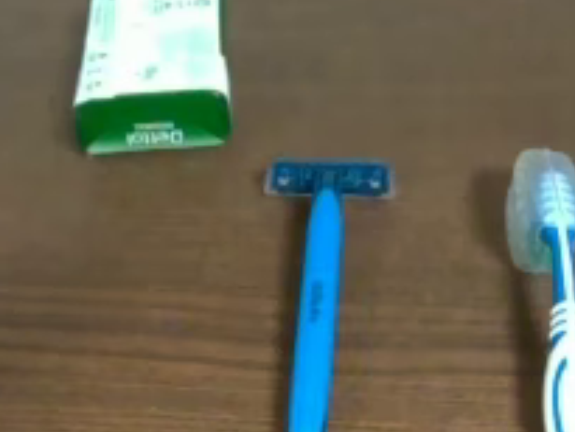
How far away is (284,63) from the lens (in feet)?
1.262

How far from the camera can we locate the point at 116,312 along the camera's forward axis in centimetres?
28.8

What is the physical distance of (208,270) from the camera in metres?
0.301

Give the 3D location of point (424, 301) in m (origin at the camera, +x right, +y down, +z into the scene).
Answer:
(0.041, 0.027, 0.290)

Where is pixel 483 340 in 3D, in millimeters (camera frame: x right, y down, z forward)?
(57, 37, 279)

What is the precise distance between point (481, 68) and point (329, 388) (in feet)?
0.572

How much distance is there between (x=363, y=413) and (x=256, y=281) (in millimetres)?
59

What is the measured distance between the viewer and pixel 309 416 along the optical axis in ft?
0.807

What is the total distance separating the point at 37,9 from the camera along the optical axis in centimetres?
42.5

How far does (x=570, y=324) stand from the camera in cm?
26.0

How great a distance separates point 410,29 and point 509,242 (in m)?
0.132

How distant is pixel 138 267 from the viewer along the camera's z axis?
11.92 inches

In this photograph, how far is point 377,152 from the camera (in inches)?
13.49

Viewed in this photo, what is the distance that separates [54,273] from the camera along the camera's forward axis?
0.301 m

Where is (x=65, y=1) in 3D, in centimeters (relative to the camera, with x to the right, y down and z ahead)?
(-10.5, -10.1, 42.8)
